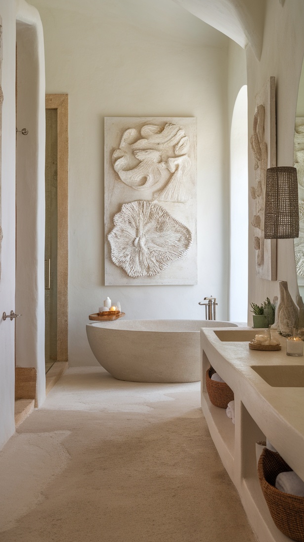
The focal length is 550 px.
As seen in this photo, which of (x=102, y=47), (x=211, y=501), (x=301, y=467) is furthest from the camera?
(x=102, y=47)

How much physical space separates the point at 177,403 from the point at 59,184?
2577 millimetres

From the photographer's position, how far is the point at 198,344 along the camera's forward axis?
4502 millimetres

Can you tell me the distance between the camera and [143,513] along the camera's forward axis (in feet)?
7.17

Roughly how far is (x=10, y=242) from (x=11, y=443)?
3.67ft

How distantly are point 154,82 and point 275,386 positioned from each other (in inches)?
164

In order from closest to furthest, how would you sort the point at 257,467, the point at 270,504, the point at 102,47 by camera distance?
1. the point at 270,504
2. the point at 257,467
3. the point at 102,47

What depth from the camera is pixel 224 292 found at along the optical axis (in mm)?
5588

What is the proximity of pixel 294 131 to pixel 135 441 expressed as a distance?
1868mm

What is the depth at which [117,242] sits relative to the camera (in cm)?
547

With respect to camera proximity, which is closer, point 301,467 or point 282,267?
point 301,467

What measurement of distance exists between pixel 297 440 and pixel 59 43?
5069 millimetres

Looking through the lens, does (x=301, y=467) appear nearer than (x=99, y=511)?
Yes

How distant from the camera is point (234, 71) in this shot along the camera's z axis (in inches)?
207

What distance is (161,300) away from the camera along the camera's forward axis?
18.2 feet

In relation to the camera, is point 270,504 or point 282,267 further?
point 282,267

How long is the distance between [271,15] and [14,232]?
2.05 metres

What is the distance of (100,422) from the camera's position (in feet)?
11.5

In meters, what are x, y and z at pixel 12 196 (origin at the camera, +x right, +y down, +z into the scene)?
(-0.82, -0.44, 3.25)

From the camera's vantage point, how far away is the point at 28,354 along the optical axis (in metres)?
3.95

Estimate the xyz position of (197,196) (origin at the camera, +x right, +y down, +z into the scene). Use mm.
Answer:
(456, -749, 5560)

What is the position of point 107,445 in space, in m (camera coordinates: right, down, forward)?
(-0.24, 0.95, 3.03)

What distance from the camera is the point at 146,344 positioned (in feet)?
14.9
